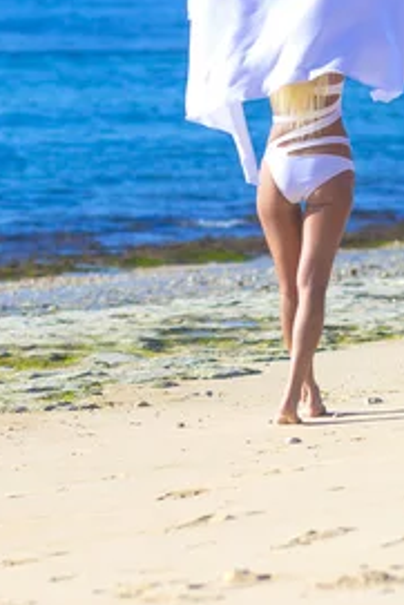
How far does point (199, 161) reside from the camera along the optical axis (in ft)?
150

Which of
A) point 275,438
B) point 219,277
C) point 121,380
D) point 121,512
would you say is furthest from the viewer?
point 219,277

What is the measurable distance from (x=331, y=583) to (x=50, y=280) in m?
20.5

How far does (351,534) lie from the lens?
1004cm

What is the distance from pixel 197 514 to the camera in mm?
11064

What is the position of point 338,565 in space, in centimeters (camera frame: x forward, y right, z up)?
(930, 40, -78)

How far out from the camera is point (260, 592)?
8834 millimetres

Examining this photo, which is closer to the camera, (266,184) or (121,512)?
(121,512)

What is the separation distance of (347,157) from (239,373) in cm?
342

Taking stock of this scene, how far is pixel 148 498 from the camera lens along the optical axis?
1172 centimetres

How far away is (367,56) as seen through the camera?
13.7m

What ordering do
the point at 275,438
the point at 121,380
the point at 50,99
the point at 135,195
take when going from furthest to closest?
the point at 50,99 → the point at 135,195 → the point at 121,380 → the point at 275,438

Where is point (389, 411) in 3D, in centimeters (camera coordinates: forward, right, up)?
(1444, 86, -50)

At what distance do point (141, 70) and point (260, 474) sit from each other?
6121 centimetres

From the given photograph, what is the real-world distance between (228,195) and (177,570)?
30.5 m

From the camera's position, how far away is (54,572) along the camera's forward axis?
32.1 feet

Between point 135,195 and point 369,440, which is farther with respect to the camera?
point 135,195

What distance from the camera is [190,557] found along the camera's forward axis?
9.87 metres

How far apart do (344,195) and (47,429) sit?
1.96m

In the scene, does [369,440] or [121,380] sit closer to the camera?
[369,440]

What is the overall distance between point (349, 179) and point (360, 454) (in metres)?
1.86

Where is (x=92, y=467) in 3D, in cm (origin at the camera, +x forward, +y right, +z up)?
(1303, -45, -69)

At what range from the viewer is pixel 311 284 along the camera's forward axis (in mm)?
14119
